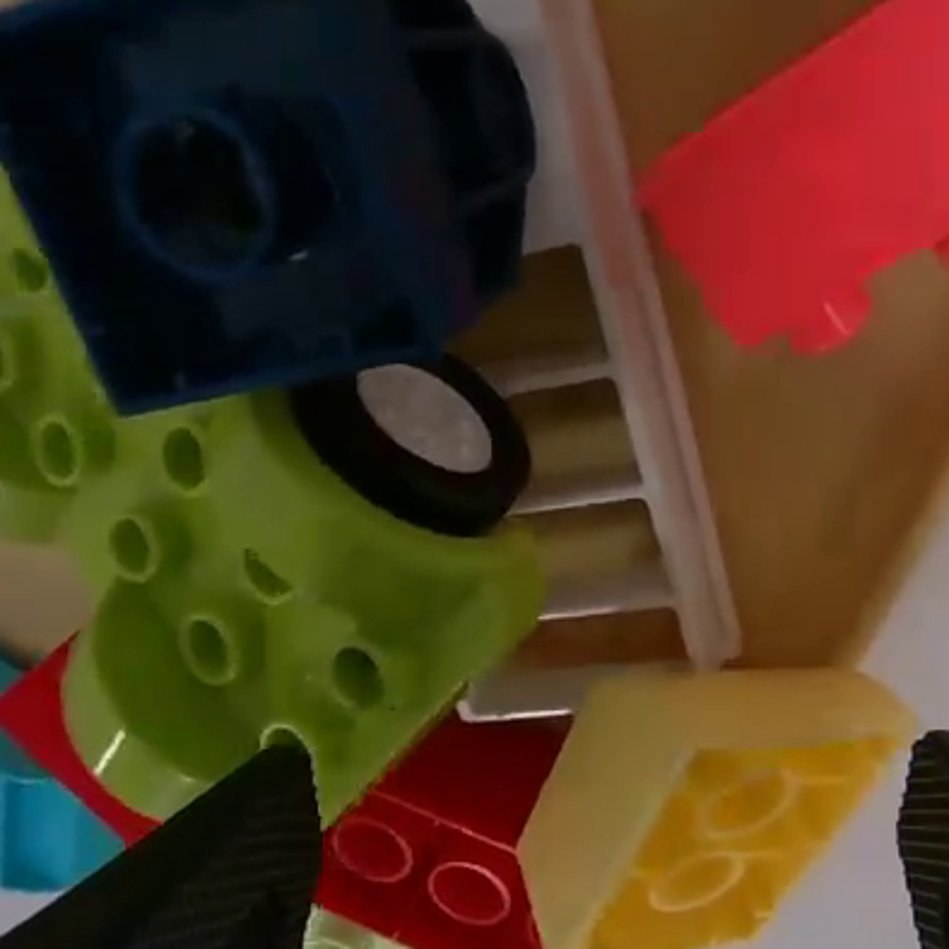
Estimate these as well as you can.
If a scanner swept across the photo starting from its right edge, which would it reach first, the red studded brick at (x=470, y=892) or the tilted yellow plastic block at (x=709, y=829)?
the tilted yellow plastic block
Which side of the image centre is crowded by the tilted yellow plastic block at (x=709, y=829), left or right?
right
